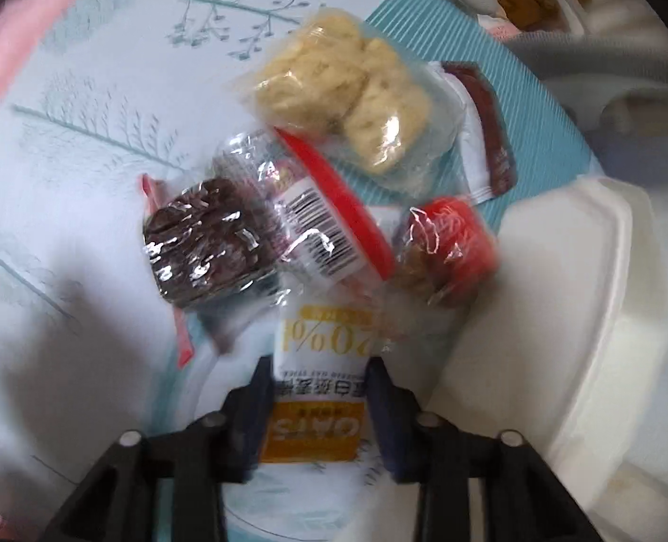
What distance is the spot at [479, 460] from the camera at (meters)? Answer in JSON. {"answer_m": 0.063}
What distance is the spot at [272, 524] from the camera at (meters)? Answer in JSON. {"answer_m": 0.128}
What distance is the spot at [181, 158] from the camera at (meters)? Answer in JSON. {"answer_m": 0.105}
